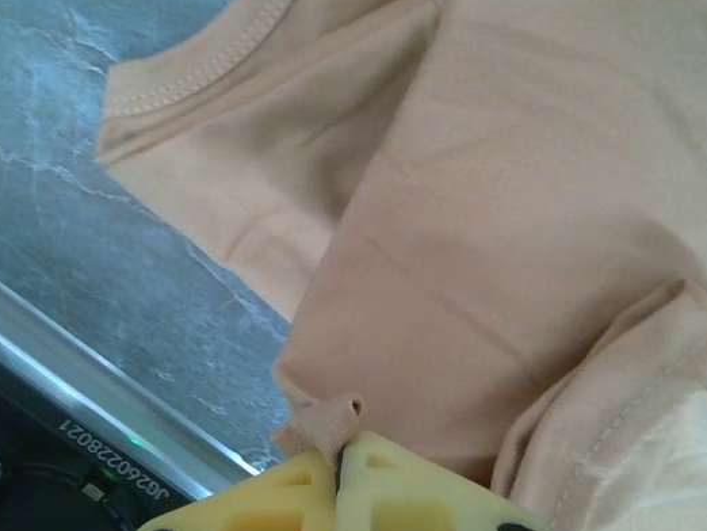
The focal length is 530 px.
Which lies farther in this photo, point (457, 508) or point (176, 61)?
point (176, 61)

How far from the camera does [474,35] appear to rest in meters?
0.131

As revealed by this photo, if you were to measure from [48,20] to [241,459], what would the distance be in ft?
0.504

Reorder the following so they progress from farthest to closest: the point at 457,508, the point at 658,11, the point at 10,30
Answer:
the point at 10,30 > the point at 658,11 > the point at 457,508

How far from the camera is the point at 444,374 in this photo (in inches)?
6.06

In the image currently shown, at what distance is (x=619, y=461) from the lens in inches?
5.97

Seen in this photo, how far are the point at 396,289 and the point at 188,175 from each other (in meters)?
0.066

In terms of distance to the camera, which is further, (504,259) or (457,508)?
(504,259)

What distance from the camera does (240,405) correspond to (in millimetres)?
181

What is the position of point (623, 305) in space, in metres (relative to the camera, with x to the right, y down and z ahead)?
(0.075, 0.011, 0.150)

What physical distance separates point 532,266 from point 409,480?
0.291 ft

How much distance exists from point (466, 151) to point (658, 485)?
4.65 inches

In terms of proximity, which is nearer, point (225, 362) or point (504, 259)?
point (504, 259)

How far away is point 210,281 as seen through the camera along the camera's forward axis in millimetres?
168

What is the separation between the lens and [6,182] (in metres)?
0.167

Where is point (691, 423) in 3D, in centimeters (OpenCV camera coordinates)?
(9.6, 4.5, 15.4)

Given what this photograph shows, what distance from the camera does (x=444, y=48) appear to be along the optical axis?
0.131 m

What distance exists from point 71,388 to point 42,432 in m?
0.018

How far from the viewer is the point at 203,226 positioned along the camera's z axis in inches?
6.10

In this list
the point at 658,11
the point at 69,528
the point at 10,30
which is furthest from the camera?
the point at 69,528

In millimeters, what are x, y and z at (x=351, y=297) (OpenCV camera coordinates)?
(-1, 9, 146)

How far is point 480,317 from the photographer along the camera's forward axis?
151mm

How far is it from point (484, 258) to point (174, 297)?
0.098 metres
